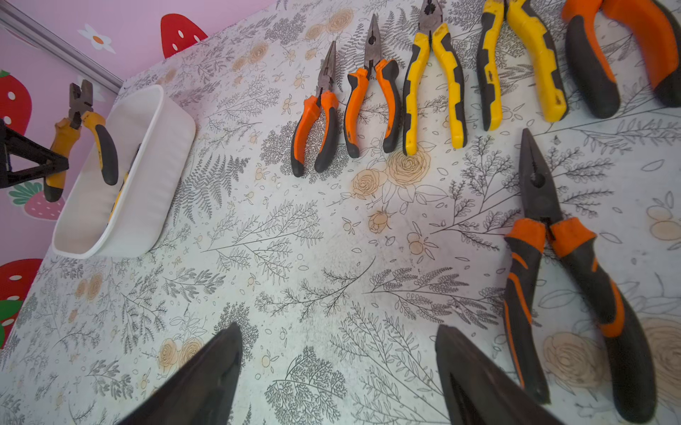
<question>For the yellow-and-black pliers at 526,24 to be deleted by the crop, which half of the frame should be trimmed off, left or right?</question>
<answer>Right.</answer>
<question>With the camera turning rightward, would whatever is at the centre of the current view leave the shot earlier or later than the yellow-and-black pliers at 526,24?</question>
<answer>Earlier.</answer>
